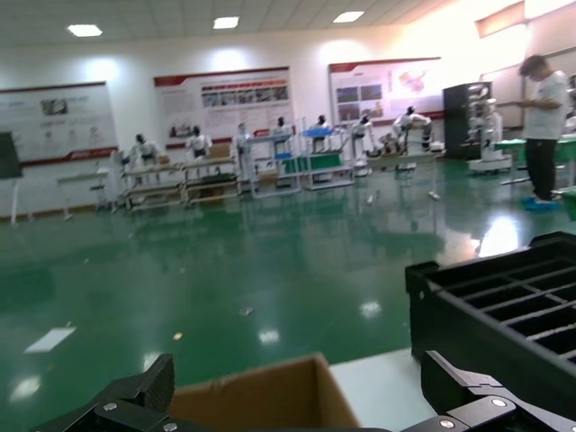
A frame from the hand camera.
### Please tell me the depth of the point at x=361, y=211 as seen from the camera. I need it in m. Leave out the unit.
4.5

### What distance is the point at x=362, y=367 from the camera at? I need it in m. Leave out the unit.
0.6

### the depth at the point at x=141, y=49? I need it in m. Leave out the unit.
6.4

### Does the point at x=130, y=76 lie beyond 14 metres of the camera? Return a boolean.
False

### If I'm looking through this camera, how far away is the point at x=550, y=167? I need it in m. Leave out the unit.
3.6

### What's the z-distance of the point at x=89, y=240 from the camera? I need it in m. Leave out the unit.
4.5

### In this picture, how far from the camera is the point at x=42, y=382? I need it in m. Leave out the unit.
1.9

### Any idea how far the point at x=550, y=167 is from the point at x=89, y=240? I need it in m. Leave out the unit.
5.4

